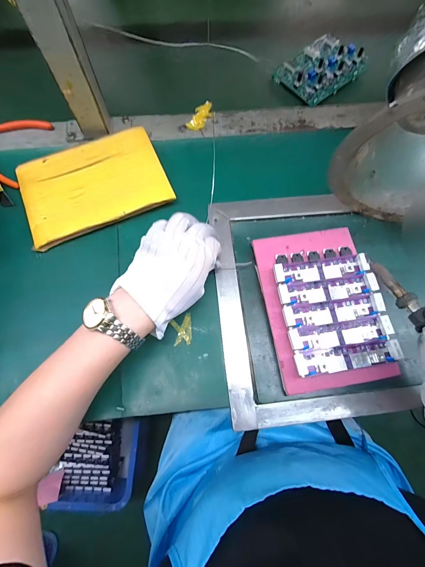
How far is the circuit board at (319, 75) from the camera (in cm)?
48.0
